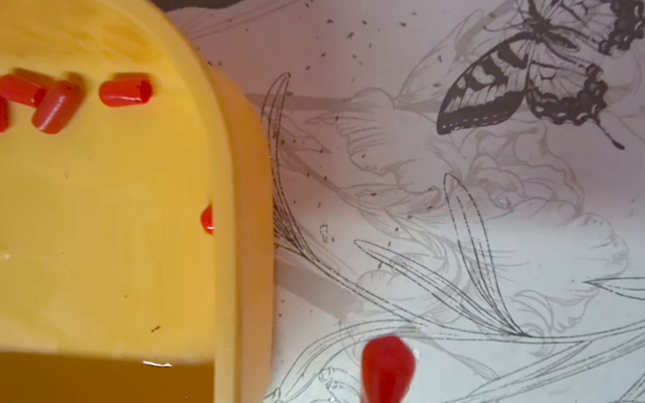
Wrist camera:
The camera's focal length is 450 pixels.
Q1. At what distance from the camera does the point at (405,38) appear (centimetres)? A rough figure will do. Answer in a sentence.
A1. The estimated depth of the point at (405,38) from the camera is 16 cm.

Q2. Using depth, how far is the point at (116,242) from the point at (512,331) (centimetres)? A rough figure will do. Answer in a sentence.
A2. The 3D distance between the point at (116,242) and the point at (512,331) comes to 16 cm.

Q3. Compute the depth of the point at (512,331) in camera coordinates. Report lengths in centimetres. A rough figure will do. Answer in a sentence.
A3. The point at (512,331) has a depth from the camera of 16 cm.

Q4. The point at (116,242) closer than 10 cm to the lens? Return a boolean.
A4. False

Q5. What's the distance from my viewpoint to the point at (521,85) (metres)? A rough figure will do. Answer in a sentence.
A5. The camera sees the point at (521,85) at a depth of 0.15 m.

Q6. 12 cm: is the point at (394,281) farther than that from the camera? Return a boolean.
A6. True

